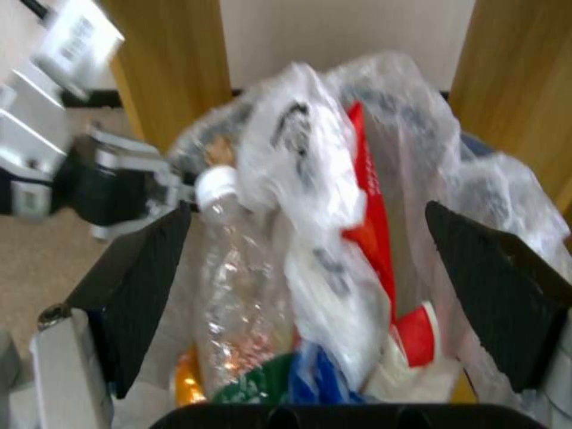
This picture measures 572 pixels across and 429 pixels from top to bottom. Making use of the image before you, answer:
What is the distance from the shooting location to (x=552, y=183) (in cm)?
41.9

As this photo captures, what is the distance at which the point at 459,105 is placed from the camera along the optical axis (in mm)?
658

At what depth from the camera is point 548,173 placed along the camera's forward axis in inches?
16.83

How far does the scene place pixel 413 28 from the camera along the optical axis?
74.5 cm

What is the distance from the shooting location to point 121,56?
13.32 inches

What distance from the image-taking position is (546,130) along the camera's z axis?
0.429 meters

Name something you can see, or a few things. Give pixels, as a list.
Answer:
- clear bottle [239, 298]
- red wrapper [370, 208]
